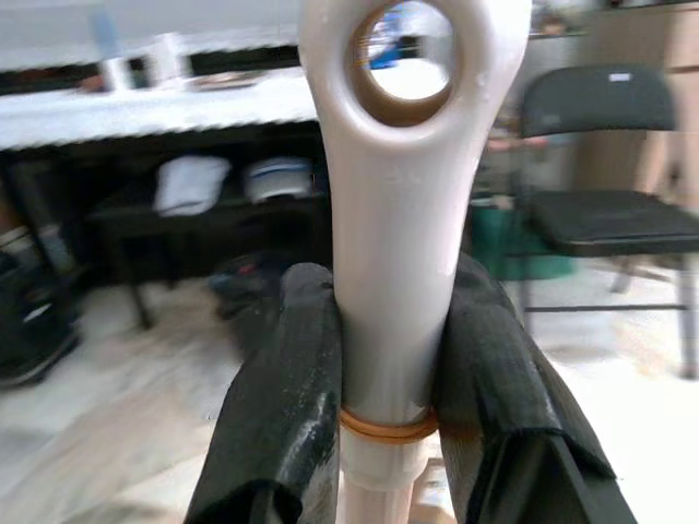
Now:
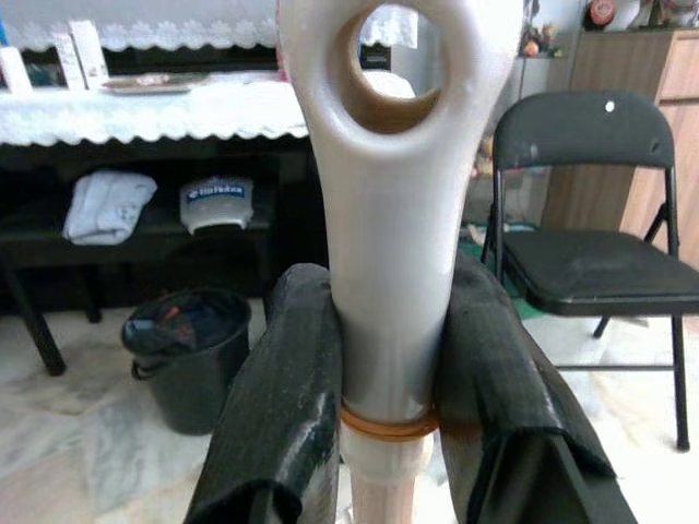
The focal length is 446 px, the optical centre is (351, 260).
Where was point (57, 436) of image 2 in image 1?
[156, 372]
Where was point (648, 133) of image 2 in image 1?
[656, 100]
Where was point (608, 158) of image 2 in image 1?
[618, 123]
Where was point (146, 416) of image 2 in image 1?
[224, 358]
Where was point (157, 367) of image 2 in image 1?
[237, 310]
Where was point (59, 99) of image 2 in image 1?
[151, 98]
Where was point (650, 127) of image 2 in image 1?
[658, 94]
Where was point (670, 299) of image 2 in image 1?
[670, 241]
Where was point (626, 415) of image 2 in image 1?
[640, 353]
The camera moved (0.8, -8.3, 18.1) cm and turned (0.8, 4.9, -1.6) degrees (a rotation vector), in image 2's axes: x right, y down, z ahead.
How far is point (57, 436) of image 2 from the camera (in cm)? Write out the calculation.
Same point in image 1: (156, 372)
Lens distortion: small
Without the rotation = (156, 372) rotated by (-0.8, -4.9, 1.6) degrees = (105, 377)
Disparity in y = 377 - 436 = -59 px
Pixels from centre = 377 - 260 = 117 px
Depth = (focal length * move down - pixels from centre * move ahead) / disparity = (446 * (-8.3) - 117 * 18.1) / (-59) = (-3701.8 - 2117.7) / (-59) = -5819.5 / (-59) = 98.6 cm
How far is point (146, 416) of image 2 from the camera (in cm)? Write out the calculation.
Same point in image 1: (224, 358)
Lens distortion: small
Without the rotation = (224, 358) rotated by (-0.8, -4.9, 1.6) degrees = (178, 363)
Disparity in y = 363 - 416 = -53 px
Pixels from centre = 363 - 260 = 103 px
Depth = (focal length * move down - pixels from centre * move ahead) / disparity = (446 * (-8.3) - 103 * 18.1) / (-53) = (-3701.8 - 1864.3) / (-53) = -5566.1 / (-53) = 105.0 cm
